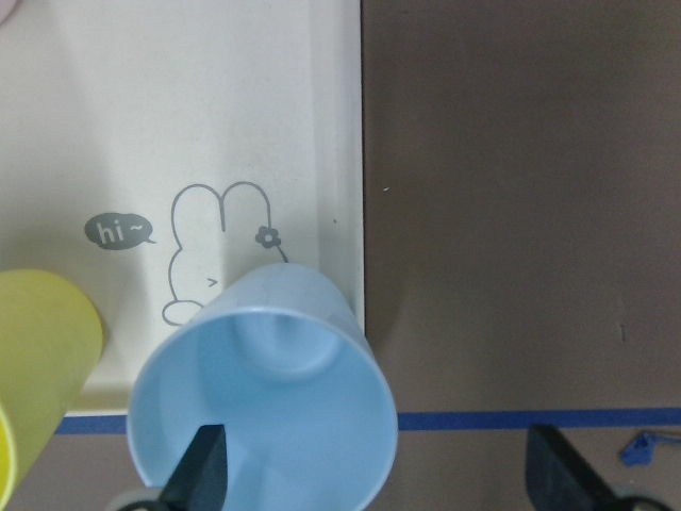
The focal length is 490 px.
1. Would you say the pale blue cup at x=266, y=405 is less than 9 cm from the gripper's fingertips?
yes
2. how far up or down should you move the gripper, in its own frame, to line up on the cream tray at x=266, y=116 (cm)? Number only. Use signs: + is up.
10.9
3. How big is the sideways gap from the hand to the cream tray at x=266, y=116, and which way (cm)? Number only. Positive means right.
-4.4
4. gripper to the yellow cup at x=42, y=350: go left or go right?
left
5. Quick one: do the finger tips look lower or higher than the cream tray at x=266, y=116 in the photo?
lower
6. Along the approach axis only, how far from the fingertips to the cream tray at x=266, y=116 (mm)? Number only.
51
